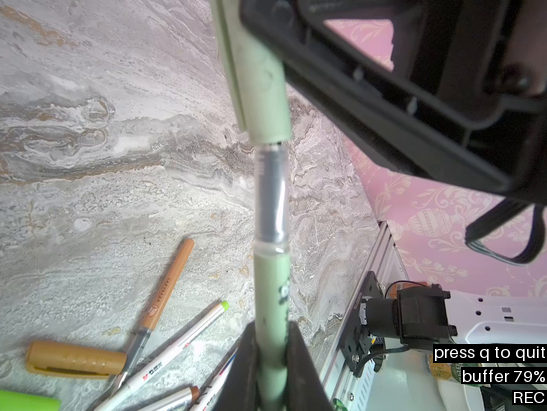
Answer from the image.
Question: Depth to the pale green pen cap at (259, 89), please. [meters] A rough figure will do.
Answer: around 0.06 m

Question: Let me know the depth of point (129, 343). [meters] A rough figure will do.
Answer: around 0.19 m

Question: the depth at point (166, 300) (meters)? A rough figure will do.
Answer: around 0.21 m

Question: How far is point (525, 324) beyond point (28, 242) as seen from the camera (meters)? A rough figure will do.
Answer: around 0.15 m

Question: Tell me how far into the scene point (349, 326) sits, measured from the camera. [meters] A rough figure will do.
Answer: around 0.41 m

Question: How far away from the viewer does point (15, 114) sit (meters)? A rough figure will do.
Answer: around 0.17 m

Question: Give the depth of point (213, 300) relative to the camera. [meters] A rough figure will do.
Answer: around 0.25 m

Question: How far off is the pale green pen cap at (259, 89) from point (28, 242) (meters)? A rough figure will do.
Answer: around 0.20 m

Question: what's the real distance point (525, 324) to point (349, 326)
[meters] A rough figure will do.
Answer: around 0.23 m

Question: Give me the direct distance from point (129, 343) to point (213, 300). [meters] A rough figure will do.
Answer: around 0.08 m

